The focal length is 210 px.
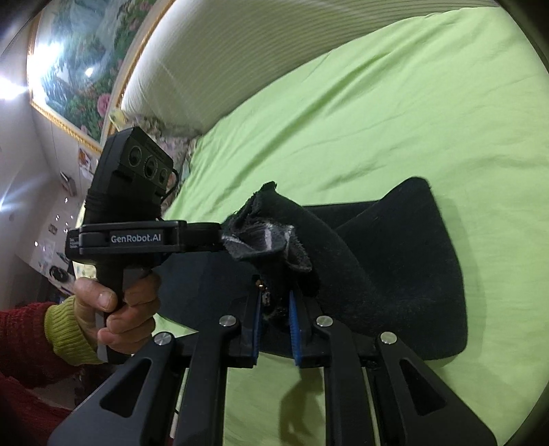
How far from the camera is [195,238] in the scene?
0.122 metres

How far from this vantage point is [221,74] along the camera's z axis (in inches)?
15.40

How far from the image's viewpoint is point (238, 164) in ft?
1.262

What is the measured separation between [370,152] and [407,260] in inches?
4.89

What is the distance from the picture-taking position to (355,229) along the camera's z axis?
174 millimetres

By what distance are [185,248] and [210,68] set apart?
0.481m

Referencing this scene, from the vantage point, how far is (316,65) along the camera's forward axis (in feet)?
1.033

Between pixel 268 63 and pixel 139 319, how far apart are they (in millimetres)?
492

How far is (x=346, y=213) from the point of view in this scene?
0.192 meters

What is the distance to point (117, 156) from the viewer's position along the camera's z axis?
12.0cm

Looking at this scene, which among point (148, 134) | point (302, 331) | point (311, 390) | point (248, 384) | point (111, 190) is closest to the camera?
point (302, 331)

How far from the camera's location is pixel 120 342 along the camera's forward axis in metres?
0.119

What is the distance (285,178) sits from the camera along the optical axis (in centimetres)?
28.5

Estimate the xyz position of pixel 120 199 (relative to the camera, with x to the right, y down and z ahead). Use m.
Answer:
(-0.114, -0.022, 0.125)

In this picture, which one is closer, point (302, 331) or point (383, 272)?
point (302, 331)

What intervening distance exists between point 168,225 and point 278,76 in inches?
17.29

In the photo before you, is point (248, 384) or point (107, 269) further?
point (248, 384)

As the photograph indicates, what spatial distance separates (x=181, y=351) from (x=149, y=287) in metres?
0.097

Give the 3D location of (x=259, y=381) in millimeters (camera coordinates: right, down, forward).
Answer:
(-16, 156, 177)

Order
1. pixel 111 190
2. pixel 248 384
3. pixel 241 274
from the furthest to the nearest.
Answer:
pixel 241 274 > pixel 248 384 > pixel 111 190

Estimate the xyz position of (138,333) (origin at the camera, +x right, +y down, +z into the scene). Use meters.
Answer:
(-0.114, 0.087, 0.134)

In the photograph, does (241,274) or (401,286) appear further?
(241,274)

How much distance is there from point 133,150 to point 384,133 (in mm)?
245
